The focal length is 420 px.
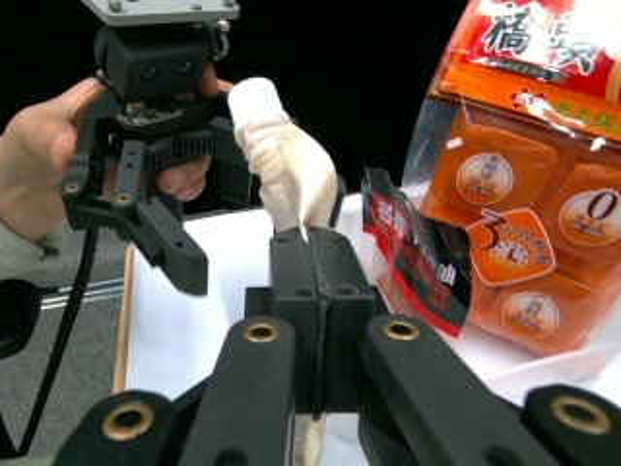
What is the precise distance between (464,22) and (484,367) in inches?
9.82

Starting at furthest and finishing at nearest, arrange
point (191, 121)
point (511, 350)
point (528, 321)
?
point (511, 350) > point (528, 321) > point (191, 121)

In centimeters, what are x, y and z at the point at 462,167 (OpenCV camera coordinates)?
(10.4, -4.5, 30.1)

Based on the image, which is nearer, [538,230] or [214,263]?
[538,230]

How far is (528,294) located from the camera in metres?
0.312

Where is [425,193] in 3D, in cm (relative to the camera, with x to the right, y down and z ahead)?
(8.7, -3.0, 33.1)

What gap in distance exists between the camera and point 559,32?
0.270 m

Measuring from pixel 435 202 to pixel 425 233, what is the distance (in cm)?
8.4

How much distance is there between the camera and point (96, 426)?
0.163ft

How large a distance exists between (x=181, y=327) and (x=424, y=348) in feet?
1.078

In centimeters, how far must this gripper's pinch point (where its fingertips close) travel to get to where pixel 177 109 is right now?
14.8

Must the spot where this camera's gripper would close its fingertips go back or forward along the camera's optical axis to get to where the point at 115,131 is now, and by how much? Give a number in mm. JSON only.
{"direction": "forward", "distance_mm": 89}

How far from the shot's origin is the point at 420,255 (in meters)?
0.261

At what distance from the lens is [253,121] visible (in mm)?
116

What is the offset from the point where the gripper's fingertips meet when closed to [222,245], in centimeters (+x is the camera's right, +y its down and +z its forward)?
(-9.3, 0.7, 33.3)

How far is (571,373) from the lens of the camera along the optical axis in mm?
309

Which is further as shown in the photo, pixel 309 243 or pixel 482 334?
pixel 482 334

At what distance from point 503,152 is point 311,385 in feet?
0.849

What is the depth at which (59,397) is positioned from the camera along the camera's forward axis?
1.050 meters

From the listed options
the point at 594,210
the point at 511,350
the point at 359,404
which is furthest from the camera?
the point at 511,350

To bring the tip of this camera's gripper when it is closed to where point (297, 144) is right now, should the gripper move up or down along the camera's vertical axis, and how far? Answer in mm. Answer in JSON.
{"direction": "up", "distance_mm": 30}

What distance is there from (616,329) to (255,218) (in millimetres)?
334

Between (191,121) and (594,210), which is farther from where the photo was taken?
(594,210)

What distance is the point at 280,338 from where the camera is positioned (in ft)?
0.214

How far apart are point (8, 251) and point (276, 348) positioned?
31.2cm

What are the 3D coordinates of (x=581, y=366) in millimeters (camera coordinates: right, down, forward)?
(181, 89, 300)

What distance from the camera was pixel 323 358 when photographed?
7.8 cm
